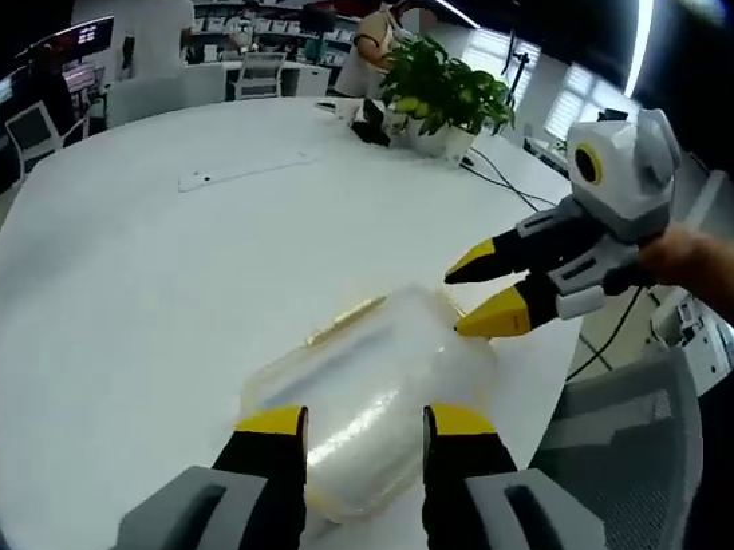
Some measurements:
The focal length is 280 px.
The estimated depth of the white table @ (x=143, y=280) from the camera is 9 inches.
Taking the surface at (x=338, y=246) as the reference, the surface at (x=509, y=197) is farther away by 13 inches.
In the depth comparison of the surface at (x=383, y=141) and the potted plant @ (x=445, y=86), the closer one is the potted plant @ (x=445, y=86).
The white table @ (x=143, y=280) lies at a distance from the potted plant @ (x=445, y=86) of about 28 inches.
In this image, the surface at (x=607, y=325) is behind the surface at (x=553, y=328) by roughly 60 inches.
